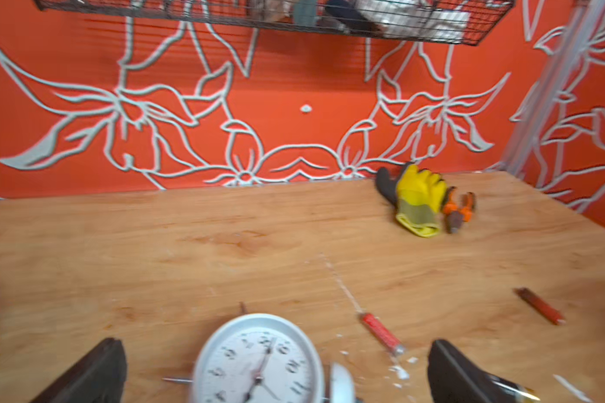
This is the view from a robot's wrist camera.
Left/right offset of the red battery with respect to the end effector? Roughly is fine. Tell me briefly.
11 centimeters to the right or so.
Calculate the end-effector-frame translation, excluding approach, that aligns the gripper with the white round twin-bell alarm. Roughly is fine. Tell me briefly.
That's 2 centimeters to the left and 14 centimeters down.
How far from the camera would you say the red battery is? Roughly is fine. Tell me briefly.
Looks like 31 centimeters.
